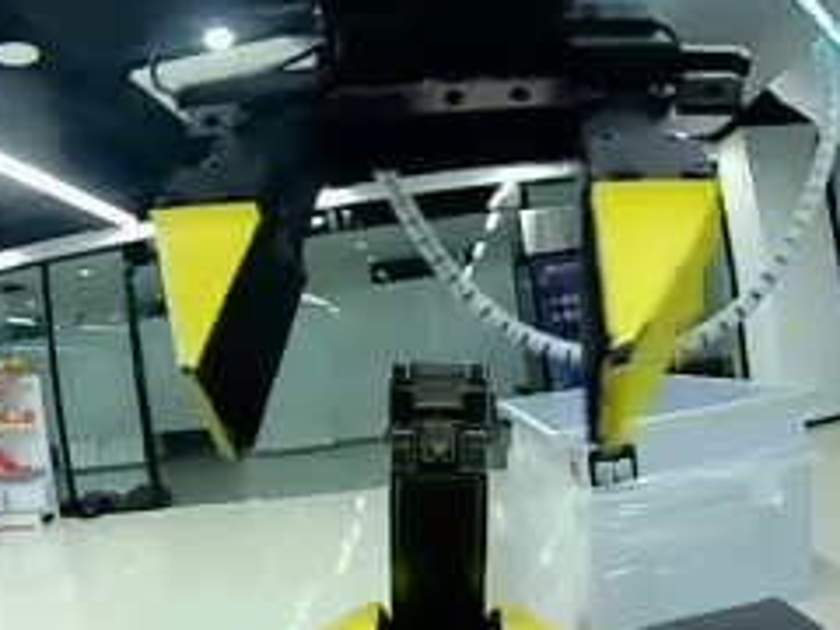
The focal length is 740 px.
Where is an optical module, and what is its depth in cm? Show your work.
Pixel: (442, 481)
Edges: (390, 542), (488, 542)
Apparent size = 488 - 390 = 98 px
True size ≈ 1.4 cm
Distance = focal length × true size / apparent size = 740 × 1.4 / 98 = 10.6 cm
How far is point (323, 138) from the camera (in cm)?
17.3
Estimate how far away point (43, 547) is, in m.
4.35
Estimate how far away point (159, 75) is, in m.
3.19
